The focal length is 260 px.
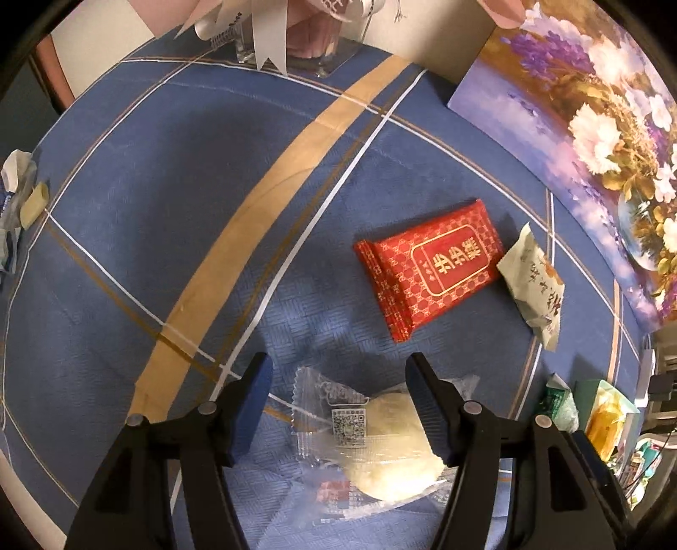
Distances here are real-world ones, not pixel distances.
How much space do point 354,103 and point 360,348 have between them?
19.7 centimetres

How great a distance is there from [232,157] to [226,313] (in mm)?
106

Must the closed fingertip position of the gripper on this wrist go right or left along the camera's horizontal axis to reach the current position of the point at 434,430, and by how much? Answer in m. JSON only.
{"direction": "right", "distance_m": 0.035}

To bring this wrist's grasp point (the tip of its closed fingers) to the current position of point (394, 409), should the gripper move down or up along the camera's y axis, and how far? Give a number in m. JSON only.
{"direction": "down", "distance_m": 0.028}

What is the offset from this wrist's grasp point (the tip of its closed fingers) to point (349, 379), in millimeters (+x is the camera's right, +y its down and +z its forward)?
(7, 13, 3)

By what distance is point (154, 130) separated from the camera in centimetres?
14.5

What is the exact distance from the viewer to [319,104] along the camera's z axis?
0.17 metres

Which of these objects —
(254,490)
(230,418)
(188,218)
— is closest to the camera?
(230,418)

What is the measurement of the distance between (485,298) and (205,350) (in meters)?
0.18

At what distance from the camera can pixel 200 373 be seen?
12.0 centimetres

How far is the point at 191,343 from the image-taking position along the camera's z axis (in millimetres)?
123

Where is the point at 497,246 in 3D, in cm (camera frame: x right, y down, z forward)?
(11.7, -3.2, 16.2)

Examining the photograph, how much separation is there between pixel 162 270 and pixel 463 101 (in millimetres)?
300

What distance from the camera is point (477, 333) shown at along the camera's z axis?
15.3 cm

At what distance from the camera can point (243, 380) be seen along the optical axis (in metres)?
0.09

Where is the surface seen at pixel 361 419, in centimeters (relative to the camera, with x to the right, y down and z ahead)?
(1.2, 6.7, 12.3)

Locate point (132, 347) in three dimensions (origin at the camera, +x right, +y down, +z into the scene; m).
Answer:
(-0.120, 0.033, 0.114)

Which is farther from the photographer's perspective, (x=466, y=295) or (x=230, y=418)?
(x=466, y=295)

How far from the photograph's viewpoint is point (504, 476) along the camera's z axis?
0.13 m

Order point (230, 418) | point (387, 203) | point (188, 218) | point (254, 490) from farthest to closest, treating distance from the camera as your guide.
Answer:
1. point (387, 203)
2. point (188, 218)
3. point (254, 490)
4. point (230, 418)

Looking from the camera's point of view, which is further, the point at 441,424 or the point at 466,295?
the point at 466,295

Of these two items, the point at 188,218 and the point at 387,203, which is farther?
the point at 387,203

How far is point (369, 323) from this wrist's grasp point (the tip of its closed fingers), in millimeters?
27

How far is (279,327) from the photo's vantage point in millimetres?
133

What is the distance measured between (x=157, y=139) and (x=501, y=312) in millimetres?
297

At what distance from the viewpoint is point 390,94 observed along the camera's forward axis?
7.62 inches

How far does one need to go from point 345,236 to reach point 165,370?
5.16 inches
